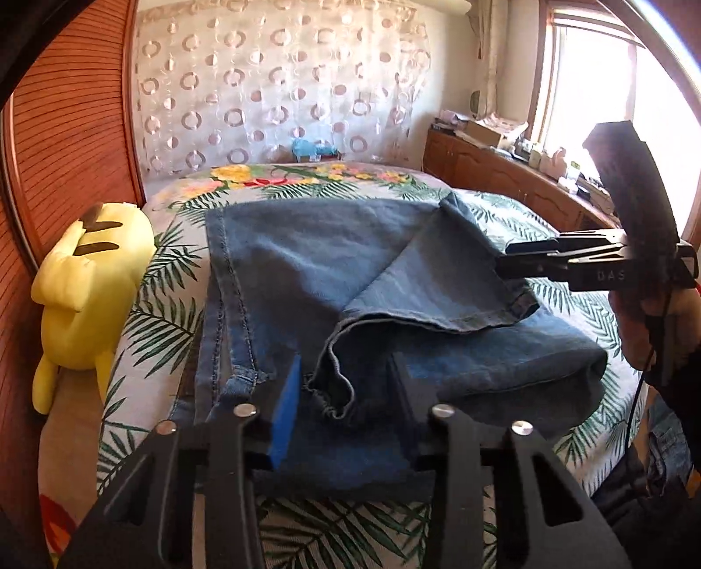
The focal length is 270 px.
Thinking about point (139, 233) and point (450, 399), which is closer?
point (450, 399)

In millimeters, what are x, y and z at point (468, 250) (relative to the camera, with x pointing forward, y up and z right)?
(206, 37, 103)

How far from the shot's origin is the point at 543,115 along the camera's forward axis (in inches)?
48.61

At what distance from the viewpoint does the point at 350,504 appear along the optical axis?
0.108 m

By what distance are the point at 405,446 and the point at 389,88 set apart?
2.229 m

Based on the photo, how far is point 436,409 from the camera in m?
0.074

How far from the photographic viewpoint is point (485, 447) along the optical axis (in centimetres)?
6.2

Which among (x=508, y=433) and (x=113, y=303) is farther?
(x=113, y=303)

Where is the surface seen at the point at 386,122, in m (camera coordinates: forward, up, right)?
(1.778, 1.338, 0.327)

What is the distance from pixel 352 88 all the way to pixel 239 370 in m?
2.098

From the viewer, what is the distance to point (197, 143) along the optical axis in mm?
1511

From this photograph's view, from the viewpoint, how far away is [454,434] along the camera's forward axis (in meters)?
0.063

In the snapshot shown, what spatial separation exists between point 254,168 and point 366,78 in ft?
3.908

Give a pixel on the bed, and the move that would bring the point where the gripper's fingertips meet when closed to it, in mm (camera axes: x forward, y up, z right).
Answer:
(175, 272), offset (91, 57, -159)

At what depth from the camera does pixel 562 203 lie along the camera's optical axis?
3.305 feet

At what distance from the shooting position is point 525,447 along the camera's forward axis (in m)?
0.055

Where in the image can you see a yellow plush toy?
[88, 289]

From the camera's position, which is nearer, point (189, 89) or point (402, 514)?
point (402, 514)

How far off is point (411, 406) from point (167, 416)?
0.143 m
